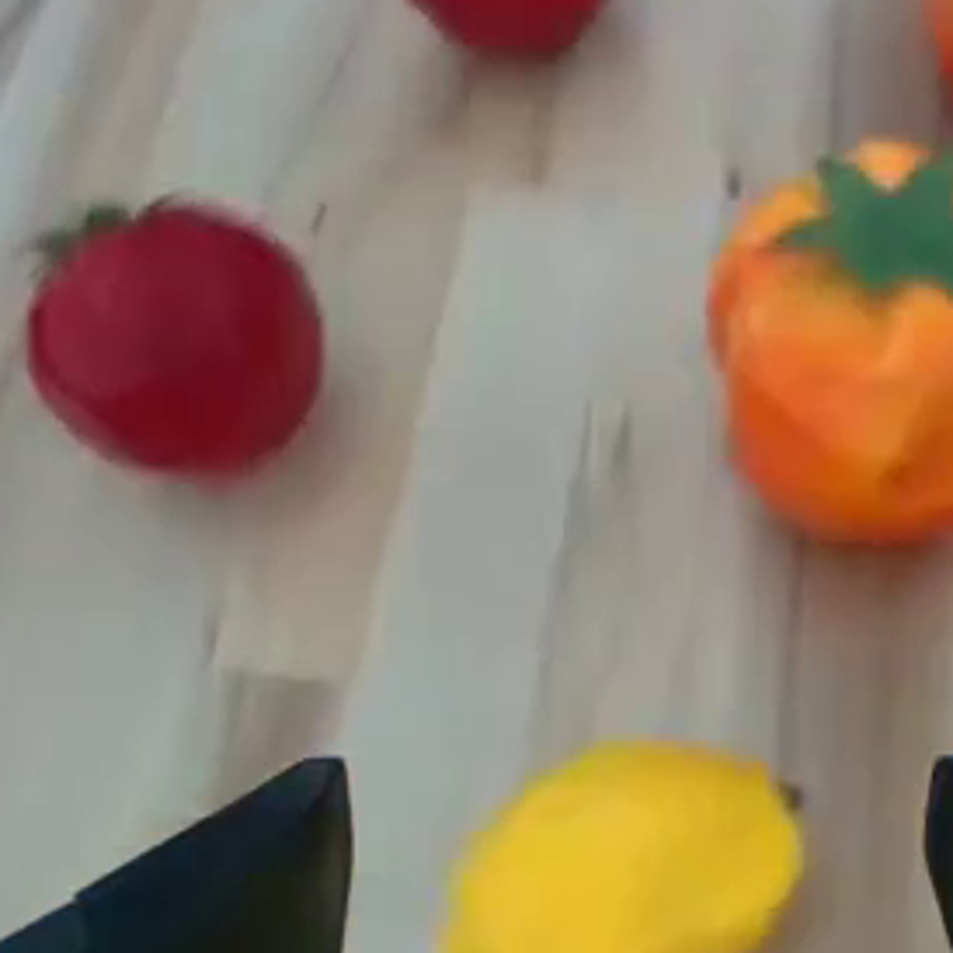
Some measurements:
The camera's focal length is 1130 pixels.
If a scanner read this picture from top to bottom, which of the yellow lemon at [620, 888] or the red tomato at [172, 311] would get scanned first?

the red tomato

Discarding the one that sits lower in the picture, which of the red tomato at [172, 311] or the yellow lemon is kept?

the red tomato

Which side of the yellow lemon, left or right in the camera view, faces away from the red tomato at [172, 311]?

right

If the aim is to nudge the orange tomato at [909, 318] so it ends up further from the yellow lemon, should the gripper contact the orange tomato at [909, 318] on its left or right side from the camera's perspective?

left

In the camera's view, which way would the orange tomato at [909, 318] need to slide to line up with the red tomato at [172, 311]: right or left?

left

